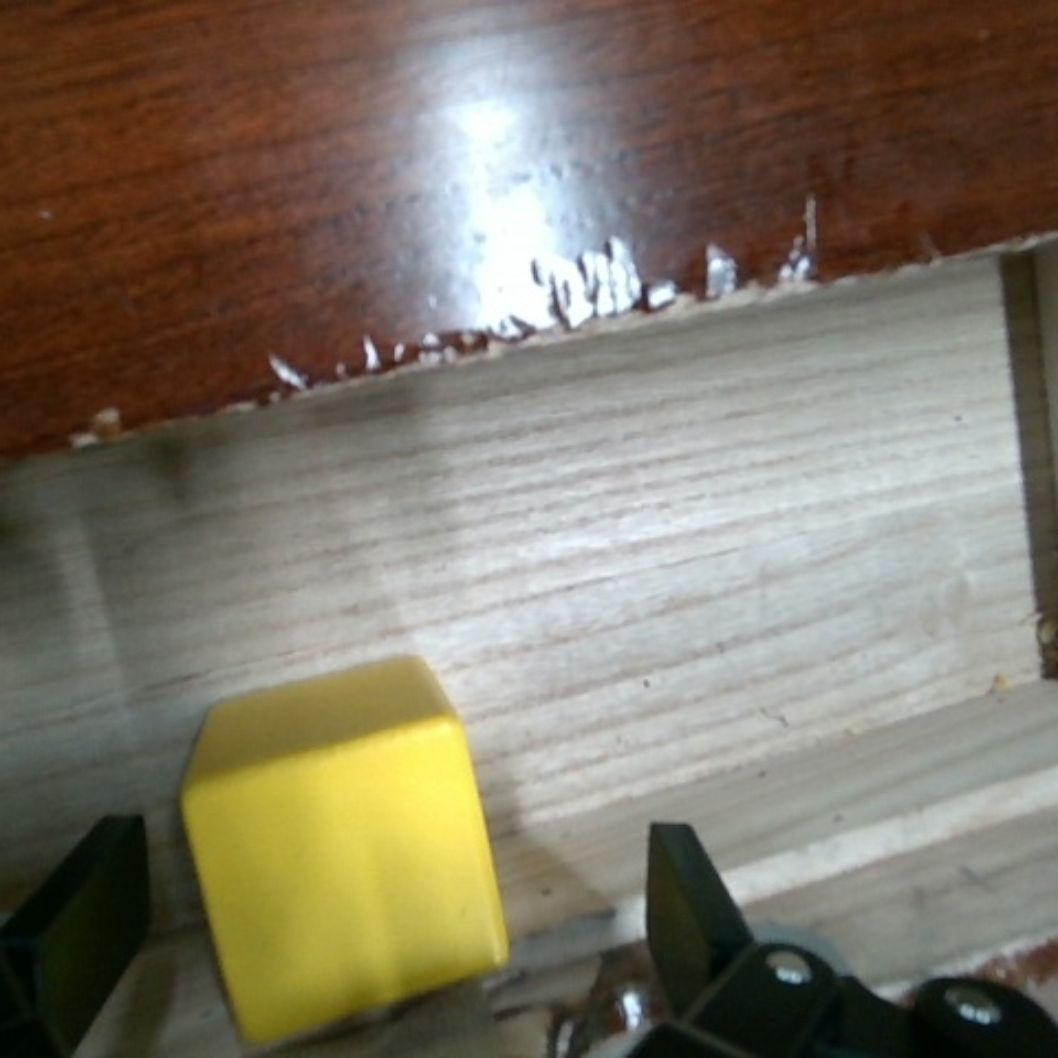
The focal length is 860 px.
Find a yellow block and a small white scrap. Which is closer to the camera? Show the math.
Yellow block: pixel (331, 803), depth: about 14.8 cm
Small white scrap: pixel (283, 369), depth: about 10.3 cm
Depths: 10.3 < 14.8
Closer: small white scrap
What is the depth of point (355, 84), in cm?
10.1
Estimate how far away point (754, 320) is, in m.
0.207
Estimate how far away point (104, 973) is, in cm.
13.2
